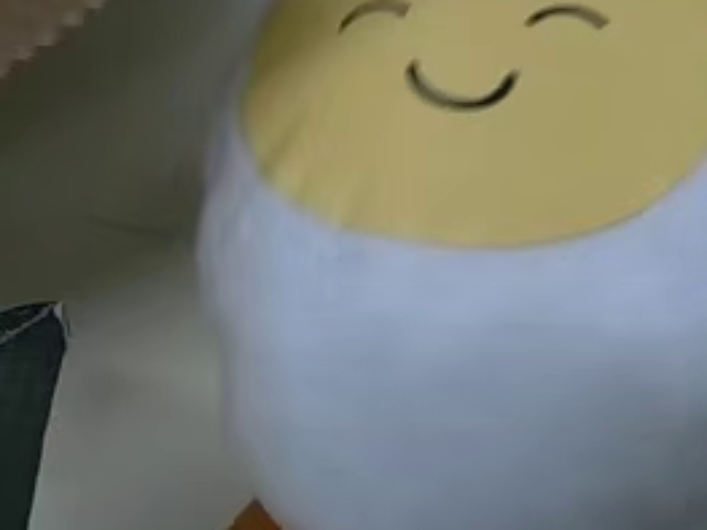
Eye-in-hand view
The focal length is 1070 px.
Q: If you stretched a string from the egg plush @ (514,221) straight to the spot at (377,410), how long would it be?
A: approx 1.9 cm
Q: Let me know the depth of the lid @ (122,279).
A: I don't see any lid in this image.
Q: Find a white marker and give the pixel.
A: I'd need a view that shows the white marker, and this one doesn't.
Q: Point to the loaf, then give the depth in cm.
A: I can't tell, because I don't see any loaf.
